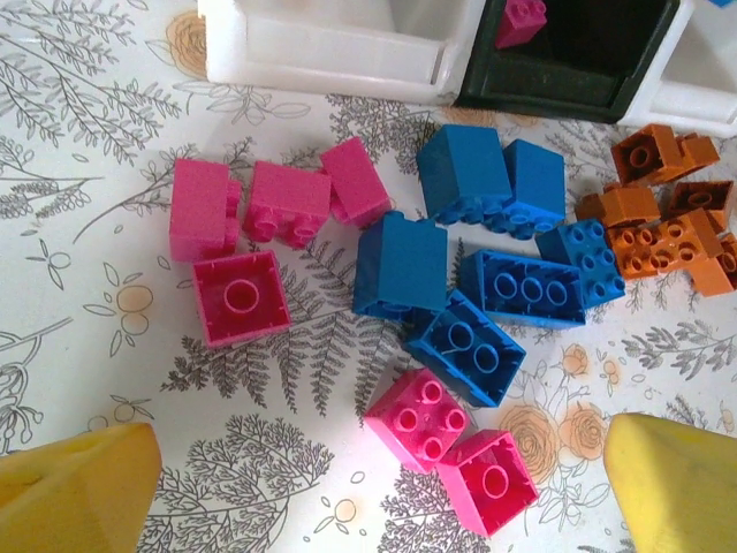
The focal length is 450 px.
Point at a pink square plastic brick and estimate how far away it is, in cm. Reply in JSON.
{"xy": [416, 417], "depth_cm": 18.2}
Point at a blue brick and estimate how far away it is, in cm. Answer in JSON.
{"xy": [464, 179], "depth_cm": 21.5}
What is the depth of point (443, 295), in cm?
19.3
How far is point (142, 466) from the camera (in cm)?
8.9
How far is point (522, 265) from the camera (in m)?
0.23
